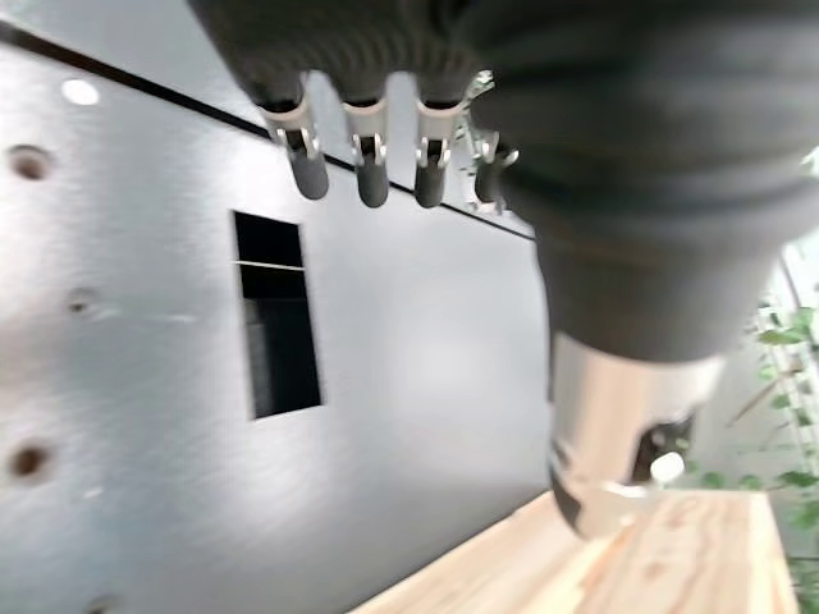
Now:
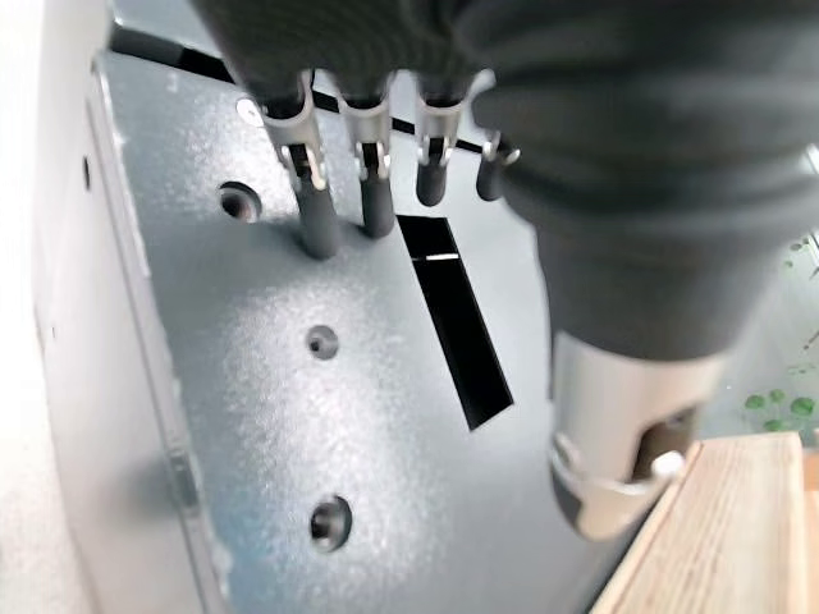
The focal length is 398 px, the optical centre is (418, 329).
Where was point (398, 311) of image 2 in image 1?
[194, 294]
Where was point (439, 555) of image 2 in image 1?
[162, 526]
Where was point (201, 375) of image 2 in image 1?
out of view
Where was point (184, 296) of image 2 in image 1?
out of view
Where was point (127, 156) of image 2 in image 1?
out of view
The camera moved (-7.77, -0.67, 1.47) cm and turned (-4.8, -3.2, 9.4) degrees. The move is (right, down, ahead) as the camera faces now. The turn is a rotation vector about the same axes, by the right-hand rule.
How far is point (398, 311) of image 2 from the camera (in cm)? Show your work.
In image 1: (194, 294)
Lens distortion: small
Without the rotation = (194, 294) rotated by (4.8, 3.2, -9.4) degrees = (216, 296)
Shift in x = 216 - 398 = -182 px
Pixels from centre = 216 - 418 = -202 px
Depth = (focal length · move right - pixels from centre · move ahead) / shift = (398 · (-7.77) - (-202) · 1.47) / (-182) = (-3092.46 - (-296.94)) / (-182) = -2795.52 / (-182) = 15.4 cm
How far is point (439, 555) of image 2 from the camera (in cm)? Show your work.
In image 1: (162, 526)
Lens distortion: small
Without the rotation = (162, 526) rotated by (4.8, 3.2, -9.4) degrees = (232, 515)
Shift in x = 232 - 439 = -207 px
Pixels from centre = 232 - 418 = -186 px
Depth = (focal length · move right - pixels from centre · move ahead) / shift = (398 · (-7.77) - (-186) · 1.47) / (-207) = (-3092.46 - (-273.42)) / (-207) = -2819.04 / (-207) = 13.6 cm
